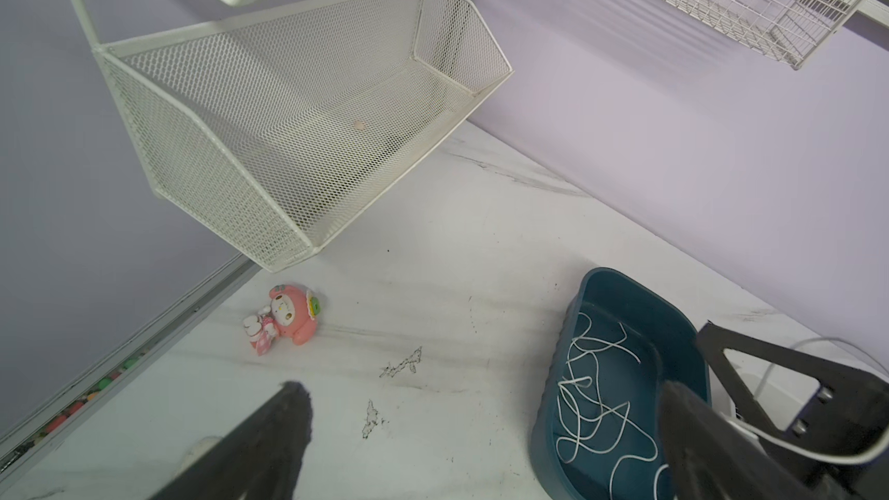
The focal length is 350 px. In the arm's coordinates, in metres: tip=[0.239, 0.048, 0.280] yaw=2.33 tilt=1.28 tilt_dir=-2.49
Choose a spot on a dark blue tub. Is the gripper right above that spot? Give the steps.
Dark blue tub: pixel (549, 416)
Where the gripper would land: below the picture
Offset right in the picture ≈ 0.126 m
Offset up in the picture ≈ 0.063 m
Picture right, in the arm's axes = (cos(yaw), sin(yaw)) = (cos(2.33), sin(2.33)) = (-0.688, 0.725)
Picture up, in the arm's axes = (-sin(yaw), cos(yaw)) = (-0.725, -0.688)
Move = offset right × picture right + offset up × picture up = 0.126 × (-0.688, 0.725) + 0.063 × (-0.725, -0.688) = (-0.132, 0.048) m
Goal = tip + move = (0.239, 0.048) + (-0.132, 0.048) = (0.107, 0.096) m
Distance to move = √((-0.132)² + 0.048²) = 0.140 m
Lined up (within 0.02 m)? 0.140 ≥ 0.02, so no
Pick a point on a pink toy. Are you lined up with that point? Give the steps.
Pink toy: pixel (285, 317)
Where the gripper would land: below the picture
Offset right in the picture ≈ -0.107 m
Offset up in the picture ≈ 0.127 m
Picture right, in the arm's axes = (cos(yaw), sin(yaw)) = (cos(2.33), sin(2.33)) = (-0.688, 0.725)
Picture up, in the arm's axes = (-sin(yaw), cos(yaw)) = (-0.725, -0.688)
Move = offset right × picture right + offset up × picture up = -0.107 × (-0.688, 0.725) + 0.127 × (-0.725, -0.688) = (-0.018, -0.165) m
Goal = tip + move = (0.239, 0.048) + (-0.018, -0.165) = (0.221, -0.117) m
Distance to move = √((-0.018)² + (-0.165)²) = 0.166 m
Lined up (within 0.02 m)? 0.166 ≥ 0.02, so no
